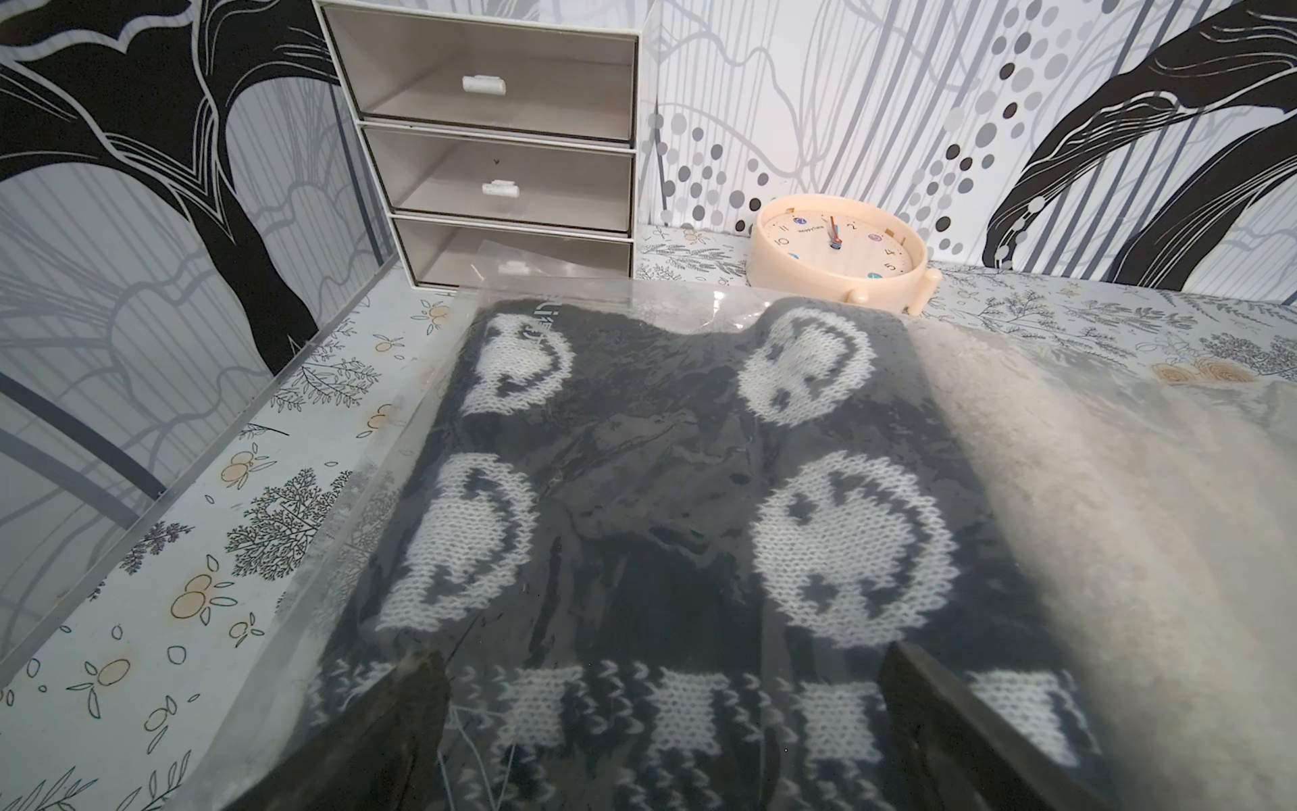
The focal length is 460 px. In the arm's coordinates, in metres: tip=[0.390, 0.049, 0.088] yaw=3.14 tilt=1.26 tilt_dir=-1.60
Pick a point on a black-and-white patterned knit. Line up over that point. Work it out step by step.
Black-and-white patterned knit: pixel (633, 449)
Where the gripper would land: (648, 709)
Offset right in the image ≈ -0.006 m
Offset up in the image ≈ 0.084 m
Image right, in the arm's axes = (cos(yaw), sin(yaw)) = (cos(3.14), sin(3.14)) = (-1.000, 0.002)
Image up, in the arm's axes = (-sin(yaw), cos(yaw)) = (-0.002, -1.000)
Move = offset right · image right + offset up · image up = -0.006 · (-1.000, 0.002) + 0.084 · (-0.002, -1.000) = (0.006, -0.084) m
Goal = tip + move = (0.390, 0.049) + (0.006, -0.084) = (0.396, -0.035) m
Distance to move = √(0.006² + (-0.084)²) = 0.084 m
Lined up before the move (within 0.02 m)? 0.084 ≥ 0.02, so no
